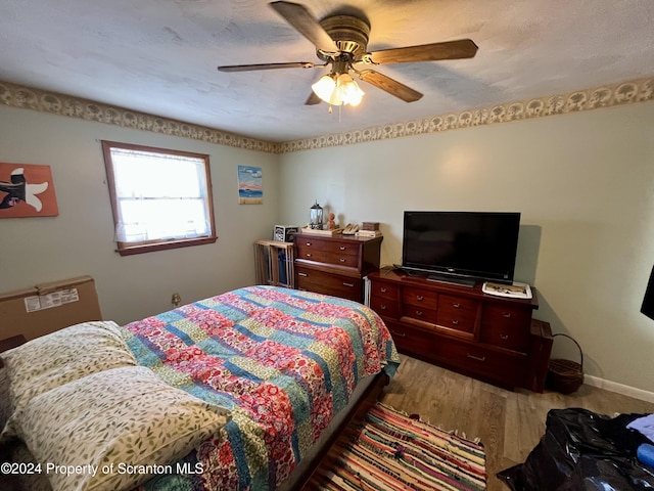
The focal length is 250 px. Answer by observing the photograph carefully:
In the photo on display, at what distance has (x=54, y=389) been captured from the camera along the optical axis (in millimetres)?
877

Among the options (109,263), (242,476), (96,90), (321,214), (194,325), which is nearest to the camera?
(242,476)

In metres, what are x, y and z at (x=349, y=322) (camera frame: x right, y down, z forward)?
(0.15, 0.52, 1.70)

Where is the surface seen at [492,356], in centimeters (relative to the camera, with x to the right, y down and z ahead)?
(138, 93, 212)

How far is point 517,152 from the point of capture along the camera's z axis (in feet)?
7.38

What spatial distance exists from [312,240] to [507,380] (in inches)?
89.4

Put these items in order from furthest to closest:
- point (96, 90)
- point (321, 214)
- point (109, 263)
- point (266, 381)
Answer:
point (321, 214) > point (109, 263) > point (96, 90) > point (266, 381)

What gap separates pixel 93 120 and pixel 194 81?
1.18 metres

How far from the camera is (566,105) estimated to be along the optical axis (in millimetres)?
2006

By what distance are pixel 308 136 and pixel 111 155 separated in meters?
2.13

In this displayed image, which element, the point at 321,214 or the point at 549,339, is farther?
the point at 321,214

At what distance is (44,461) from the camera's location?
2.31ft

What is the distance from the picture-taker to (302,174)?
3.65 metres

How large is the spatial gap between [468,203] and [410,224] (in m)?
0.60

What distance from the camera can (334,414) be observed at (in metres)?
1.37

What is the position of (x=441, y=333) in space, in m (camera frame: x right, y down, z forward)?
(1.05, 0.81, 2.31)

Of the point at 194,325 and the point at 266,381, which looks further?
the point at 194,325

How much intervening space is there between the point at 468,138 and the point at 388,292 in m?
1.68

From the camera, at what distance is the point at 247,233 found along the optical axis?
3607mm

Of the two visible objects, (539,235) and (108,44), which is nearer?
(108,44)

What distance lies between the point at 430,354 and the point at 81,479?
2.44 m

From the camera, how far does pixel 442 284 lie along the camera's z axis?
233cm

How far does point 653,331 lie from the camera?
1910 mm
